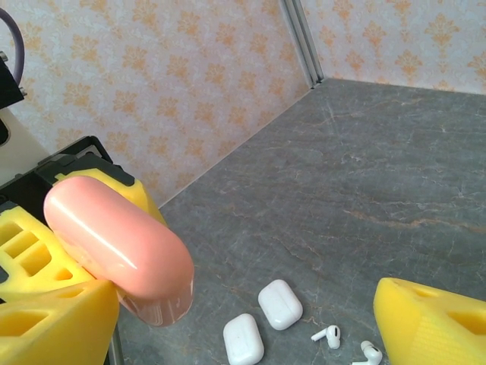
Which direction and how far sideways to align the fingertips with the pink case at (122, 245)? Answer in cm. left: 3.7
